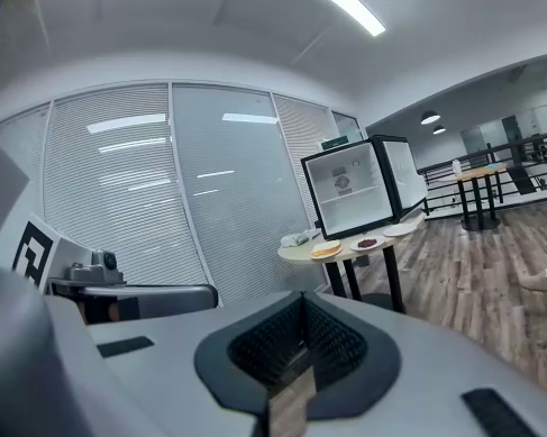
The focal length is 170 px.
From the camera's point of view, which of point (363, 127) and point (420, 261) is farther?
point (363, 127)

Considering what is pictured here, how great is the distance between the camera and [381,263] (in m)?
1.794

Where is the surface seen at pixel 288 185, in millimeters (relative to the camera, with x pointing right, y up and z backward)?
(147, 340, -1750)

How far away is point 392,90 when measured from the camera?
7.278 feet

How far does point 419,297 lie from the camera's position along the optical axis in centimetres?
100.6

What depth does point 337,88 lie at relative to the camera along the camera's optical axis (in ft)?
8.685

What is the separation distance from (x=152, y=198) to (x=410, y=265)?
2475 mm

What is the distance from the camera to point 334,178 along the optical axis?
1.038m

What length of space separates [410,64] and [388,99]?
81.6 centimetres

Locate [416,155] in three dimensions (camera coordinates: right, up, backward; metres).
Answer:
(3.299, 1.490, -2.978)

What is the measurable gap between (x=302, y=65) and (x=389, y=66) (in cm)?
174.3

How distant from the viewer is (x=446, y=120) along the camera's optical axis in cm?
220.9

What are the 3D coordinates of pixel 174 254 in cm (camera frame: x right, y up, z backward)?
(-71.7, -25.8, -117.8)

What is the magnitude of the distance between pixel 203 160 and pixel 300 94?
1.749 metres

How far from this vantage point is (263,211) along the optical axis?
157.5 centimetres

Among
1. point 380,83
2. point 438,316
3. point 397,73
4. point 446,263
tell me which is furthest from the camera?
point 380,83

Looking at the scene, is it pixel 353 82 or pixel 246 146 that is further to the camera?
pixel 353 82

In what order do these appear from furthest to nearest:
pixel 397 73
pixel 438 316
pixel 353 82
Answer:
pixel 353 82 → pixel 397 73 → pixel 438 316

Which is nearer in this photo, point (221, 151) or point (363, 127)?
point (221, 151)

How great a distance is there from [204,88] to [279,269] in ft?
6.243

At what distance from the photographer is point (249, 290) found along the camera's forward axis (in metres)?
1.403

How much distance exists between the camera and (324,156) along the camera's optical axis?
84.8cm

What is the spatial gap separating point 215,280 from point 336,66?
3.629 meters
